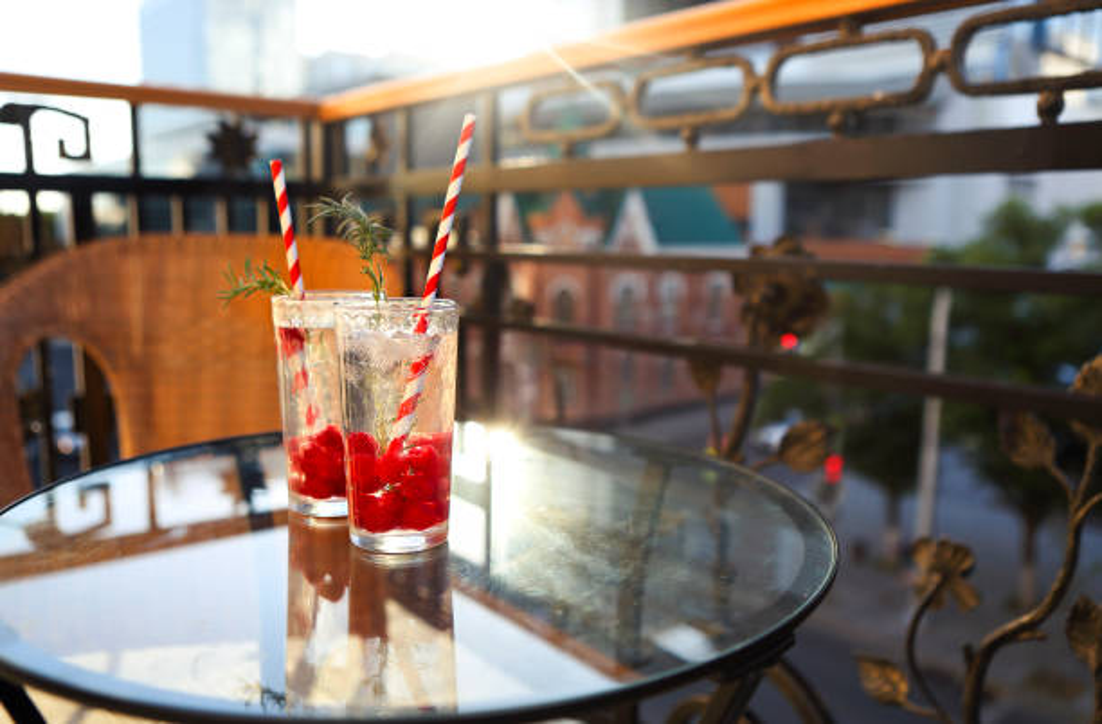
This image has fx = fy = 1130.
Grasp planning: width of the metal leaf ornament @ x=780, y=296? Around 101 mm across.
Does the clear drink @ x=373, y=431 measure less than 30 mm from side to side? nope
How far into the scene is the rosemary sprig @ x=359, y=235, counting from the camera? About 679 mm.
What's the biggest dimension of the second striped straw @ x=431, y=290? I'd guess 189 mm.
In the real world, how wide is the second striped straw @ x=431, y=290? Around 6 mm across.
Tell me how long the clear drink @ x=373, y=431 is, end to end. 142 mm.
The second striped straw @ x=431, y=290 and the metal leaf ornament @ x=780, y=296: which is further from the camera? The metal leaf ornament is the farther one.
